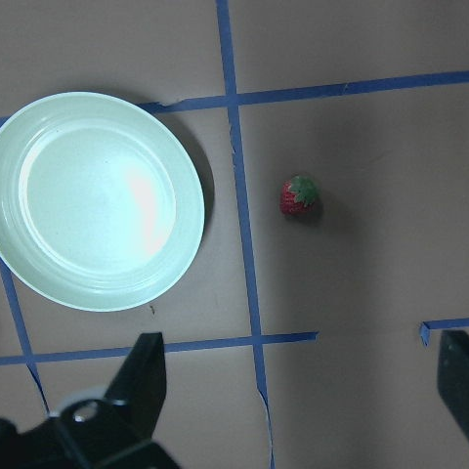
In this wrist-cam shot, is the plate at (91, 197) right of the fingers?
no

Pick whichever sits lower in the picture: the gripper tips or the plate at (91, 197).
the gripper tips

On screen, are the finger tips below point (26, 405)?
no

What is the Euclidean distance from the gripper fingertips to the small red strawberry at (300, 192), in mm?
244 mm

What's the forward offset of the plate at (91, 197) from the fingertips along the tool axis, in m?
0.262 m

